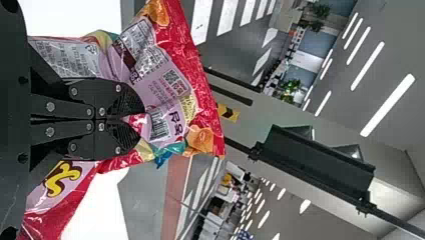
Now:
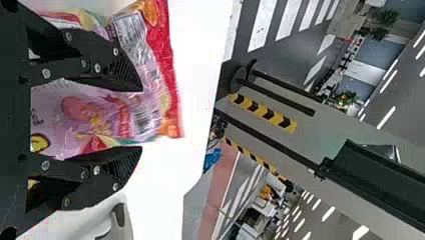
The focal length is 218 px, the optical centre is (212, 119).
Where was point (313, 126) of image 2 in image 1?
[251, 115]
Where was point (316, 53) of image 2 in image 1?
[260, 46]
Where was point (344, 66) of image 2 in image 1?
[289, 56]
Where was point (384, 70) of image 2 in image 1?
[322, 59]
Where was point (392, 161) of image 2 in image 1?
[306, 139]
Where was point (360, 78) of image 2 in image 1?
[304, 67]
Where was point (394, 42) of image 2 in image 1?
[328, 34]
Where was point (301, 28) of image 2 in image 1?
[242, 23]
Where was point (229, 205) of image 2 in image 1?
[190, 197]
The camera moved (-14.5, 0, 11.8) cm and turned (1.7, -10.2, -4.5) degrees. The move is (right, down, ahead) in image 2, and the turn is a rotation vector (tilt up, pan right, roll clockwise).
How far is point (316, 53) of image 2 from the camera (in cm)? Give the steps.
Match in image 1: (260, 46)
Lens distortion: small
Corrected for the turn = (260, 46) rotated by (-1.7, 10.2, 4.5) degrees = (308, 55)
Shift in x = 308 - 316 = -8 px, too small to triangulate
Depth by eye ≈ 565.2 cm
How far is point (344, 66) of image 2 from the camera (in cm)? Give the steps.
Match in image 1: (289, 56)
Lens distortion: small
Corrected for the turn = (289, 56) rotated by (-1.7, 10.2, 4.5) degrees = (340, 66)
Shift in x = 340 - 344 = -4 px, too small to triangulate
Depth by eye ≈ 1129.8 cm
